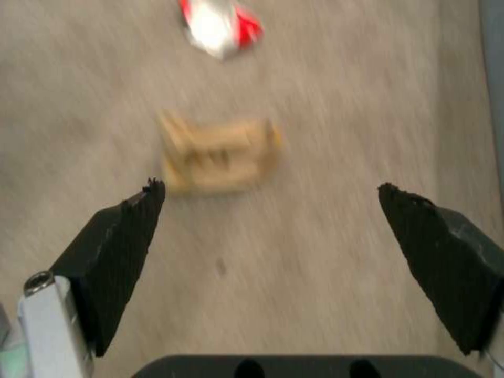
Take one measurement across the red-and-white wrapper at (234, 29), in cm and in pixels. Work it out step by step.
True size ≈ 15.0 cm
Edges: (187, 29), (262, 29)
Apparent size = 262 - 187 = 75 px
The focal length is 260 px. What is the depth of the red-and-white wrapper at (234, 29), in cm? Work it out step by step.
Depth = focal length * true size / apparent size = 260 * 15.0 / 75 = 52.0 cm
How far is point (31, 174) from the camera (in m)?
0.334
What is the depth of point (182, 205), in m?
0.356
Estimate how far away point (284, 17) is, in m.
0.573
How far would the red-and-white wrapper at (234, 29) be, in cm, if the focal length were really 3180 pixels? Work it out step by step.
Depth = focal length * true size / apparent size = 3180 * 15.0 / 75 = 636.0 cm
